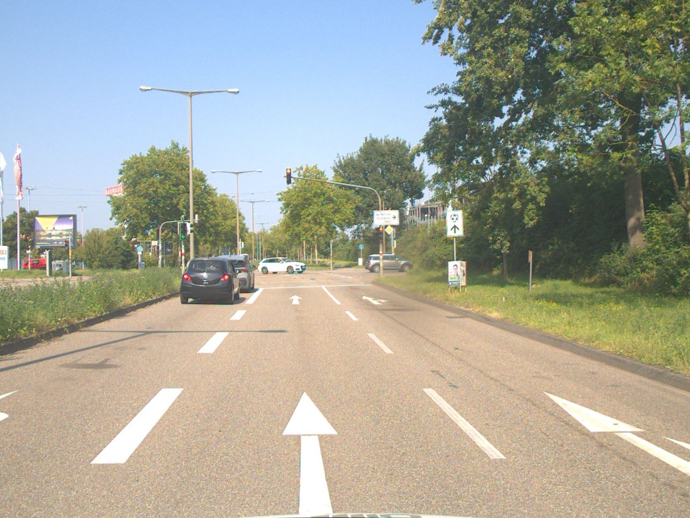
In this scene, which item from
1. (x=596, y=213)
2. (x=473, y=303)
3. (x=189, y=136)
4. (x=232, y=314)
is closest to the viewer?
(x=232, y=314)

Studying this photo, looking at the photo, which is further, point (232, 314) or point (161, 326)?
point (232, 314)

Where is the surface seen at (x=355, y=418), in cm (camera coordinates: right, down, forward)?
(11, 147, 678)

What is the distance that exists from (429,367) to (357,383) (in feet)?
5.60

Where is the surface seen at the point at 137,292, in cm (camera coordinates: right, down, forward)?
(-600, 93, 2001)

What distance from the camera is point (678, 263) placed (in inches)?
809

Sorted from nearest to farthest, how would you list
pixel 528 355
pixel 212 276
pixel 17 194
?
pixel 528 355, pixel 212 276, pixel 17 194

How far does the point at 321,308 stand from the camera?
70.8 ft

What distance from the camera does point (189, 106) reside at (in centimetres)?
3787

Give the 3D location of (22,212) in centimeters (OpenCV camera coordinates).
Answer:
(-3699, -505, 7902)

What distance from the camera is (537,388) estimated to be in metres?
8.38

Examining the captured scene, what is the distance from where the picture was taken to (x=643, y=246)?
2548 centimetres

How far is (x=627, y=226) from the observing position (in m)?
25.9

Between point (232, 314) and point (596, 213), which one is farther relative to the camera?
point (596, 213)

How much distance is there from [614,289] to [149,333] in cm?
1651

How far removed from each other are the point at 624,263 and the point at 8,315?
20.2m

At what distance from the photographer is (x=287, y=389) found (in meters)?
8.27

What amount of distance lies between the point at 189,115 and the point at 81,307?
24012 millimetres

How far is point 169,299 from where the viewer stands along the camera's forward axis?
80.8 ft

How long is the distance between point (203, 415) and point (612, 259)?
22107mm

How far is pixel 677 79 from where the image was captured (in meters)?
13.9

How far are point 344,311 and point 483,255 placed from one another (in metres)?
16.6

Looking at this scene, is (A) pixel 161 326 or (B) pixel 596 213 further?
(B) pixel 596 213
